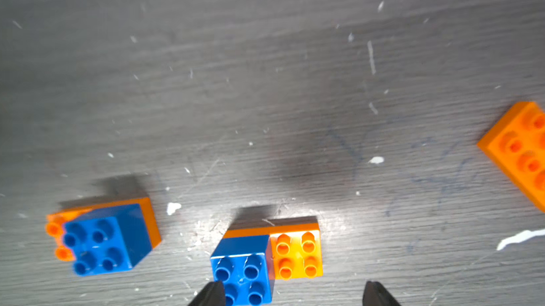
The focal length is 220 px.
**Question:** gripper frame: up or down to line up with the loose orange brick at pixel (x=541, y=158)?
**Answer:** Move up.

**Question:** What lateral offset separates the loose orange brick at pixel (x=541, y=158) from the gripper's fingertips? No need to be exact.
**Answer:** From here, 13cm to the right.

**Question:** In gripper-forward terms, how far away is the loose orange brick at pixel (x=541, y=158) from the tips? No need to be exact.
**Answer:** Close to 5cm.

